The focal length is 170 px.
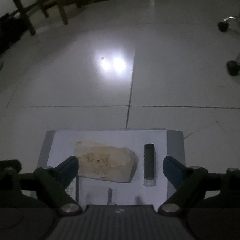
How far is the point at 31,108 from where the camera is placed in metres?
0.649

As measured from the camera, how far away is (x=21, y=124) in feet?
1.995

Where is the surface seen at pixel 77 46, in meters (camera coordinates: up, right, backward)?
(0.422, -0.248, -0.893)

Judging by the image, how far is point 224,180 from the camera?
73 mm

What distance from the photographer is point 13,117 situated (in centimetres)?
63.1

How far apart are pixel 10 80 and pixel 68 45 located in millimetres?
395

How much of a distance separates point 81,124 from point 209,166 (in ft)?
1.410

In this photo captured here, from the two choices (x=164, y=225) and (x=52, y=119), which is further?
(x=52, y=119)

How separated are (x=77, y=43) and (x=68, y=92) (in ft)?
1.332

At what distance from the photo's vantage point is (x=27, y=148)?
54.2cm

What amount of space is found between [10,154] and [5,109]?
0.255 meters

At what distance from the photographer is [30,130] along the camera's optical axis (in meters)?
0.586

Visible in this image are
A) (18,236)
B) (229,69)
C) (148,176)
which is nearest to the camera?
(18,236)

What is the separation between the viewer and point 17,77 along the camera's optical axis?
31.08 inches

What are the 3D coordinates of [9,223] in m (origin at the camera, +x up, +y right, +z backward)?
(-0.035, -0.038, -0.040)

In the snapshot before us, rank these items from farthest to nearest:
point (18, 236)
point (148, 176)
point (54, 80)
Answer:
point (54, 80)
point (148, 176)
point (18, 236)

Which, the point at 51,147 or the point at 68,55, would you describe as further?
the point at 68,55

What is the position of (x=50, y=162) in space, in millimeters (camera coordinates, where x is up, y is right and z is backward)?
(-132, -223, -498)

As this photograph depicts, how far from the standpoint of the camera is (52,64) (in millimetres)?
814

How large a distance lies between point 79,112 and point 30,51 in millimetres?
699

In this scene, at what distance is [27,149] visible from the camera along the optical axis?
54.1cm

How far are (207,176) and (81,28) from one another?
3.968ft

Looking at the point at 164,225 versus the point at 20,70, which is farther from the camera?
the point at 20,70
